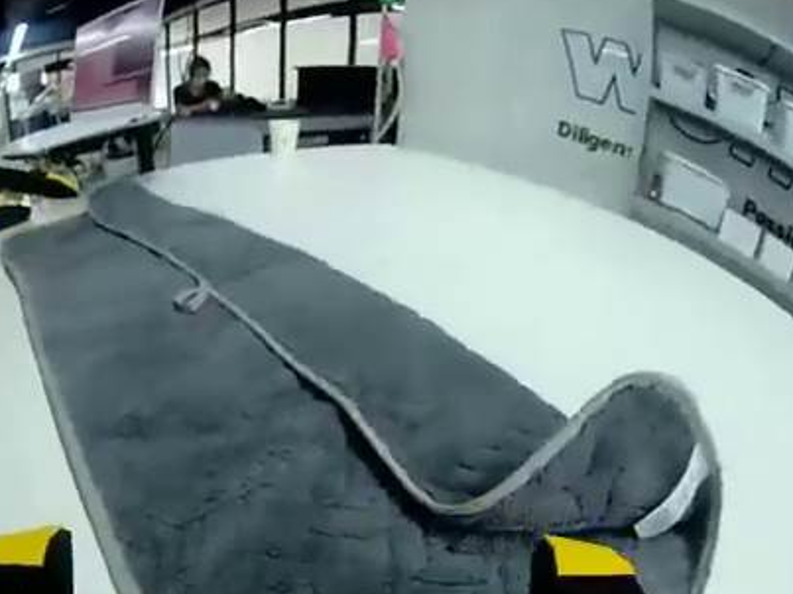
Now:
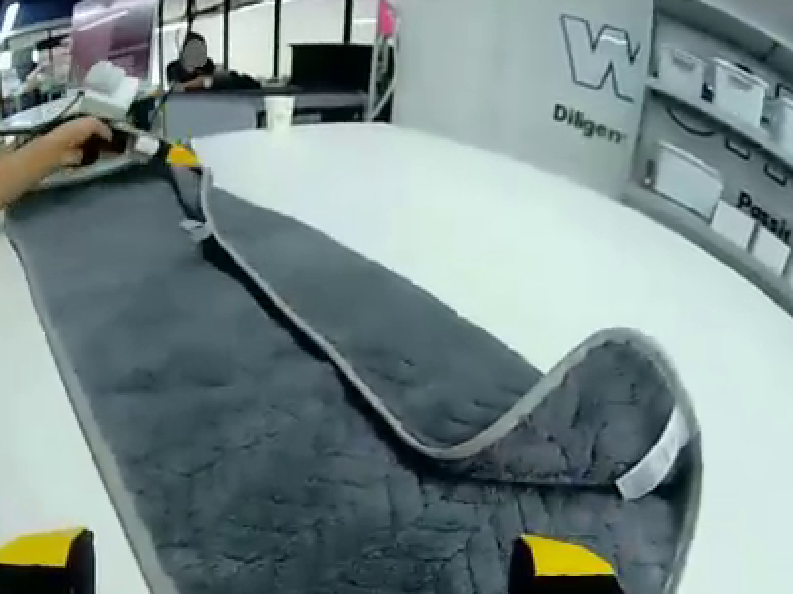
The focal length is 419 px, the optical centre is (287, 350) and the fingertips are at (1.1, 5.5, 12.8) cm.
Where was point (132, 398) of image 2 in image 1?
[124, 444]
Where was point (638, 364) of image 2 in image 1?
[661, 407]
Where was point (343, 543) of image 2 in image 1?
out of view
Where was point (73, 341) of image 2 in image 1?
[66, 381]
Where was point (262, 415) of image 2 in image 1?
[259, 463]
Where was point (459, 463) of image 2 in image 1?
[467, 517]
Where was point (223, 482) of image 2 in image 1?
[216, 536]
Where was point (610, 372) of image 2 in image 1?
[631, 416]
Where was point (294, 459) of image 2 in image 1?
[291, 510]
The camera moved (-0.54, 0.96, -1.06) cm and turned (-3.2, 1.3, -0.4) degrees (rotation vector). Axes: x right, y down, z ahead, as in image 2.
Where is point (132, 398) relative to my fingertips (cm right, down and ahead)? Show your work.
Same point in image 1: (124, 444)
Lens distortion: too large to triangulate
Depth ≈ 20.2 cm
Right of the camera ≈ -7.9 cm
Down from the camera ≈ 2.4 cm
From the fingertips = (right, down, depth) − fingertips = (-7.9, 2.4, 20.2) − (1.1, 5.5, 12.8) = (-9.0, -3.1, 7.4) cm
Between the fingers? no
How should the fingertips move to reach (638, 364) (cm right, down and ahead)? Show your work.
Same point in image 1: (661, 407)
Lens distortion: too large to triangulate
Depth ≈ 13.4 cm
Right of the camera ≈ 15.2 cm
Down from the camera ≈ 0.6 cm
From the fingertips = (right, down, depth) − fingertips = (15.2, 0.6, 13.4) − (1.1, 5.5, 12.8) = (14.1, -4.9, 0.6) cm
Between the fingers? no
